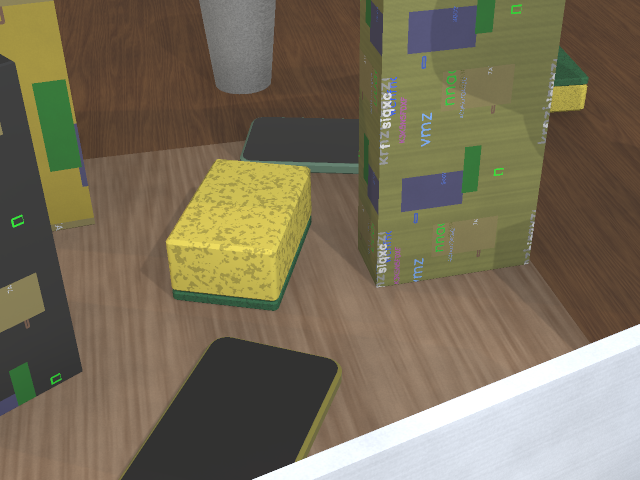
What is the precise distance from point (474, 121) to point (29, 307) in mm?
237

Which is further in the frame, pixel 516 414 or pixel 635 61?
pixel 635 61

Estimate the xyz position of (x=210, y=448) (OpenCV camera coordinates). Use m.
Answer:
(-0.049, 0.093, 0.399)

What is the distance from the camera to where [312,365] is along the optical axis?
444mm

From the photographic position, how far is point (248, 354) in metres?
0.45

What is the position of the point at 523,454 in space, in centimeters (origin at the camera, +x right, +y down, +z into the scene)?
(6.4, 6.8, 28.4)

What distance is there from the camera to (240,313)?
0.49 metres

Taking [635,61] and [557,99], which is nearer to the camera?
[557,99]

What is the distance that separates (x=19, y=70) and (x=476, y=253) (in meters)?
0.28

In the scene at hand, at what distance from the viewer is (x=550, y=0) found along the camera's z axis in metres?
0.43

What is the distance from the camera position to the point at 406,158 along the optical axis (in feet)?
1.53

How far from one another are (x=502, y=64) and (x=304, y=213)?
15.3 cm

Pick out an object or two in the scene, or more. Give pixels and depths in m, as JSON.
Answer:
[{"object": "sponge", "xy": [241, 235], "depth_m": 0.483}]

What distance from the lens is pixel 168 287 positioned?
512 millimetres

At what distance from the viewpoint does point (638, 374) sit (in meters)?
0.29

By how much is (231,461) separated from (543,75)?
0.24m

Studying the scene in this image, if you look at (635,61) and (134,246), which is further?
(635,61)

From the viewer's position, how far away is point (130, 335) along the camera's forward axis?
47.8 centimetres
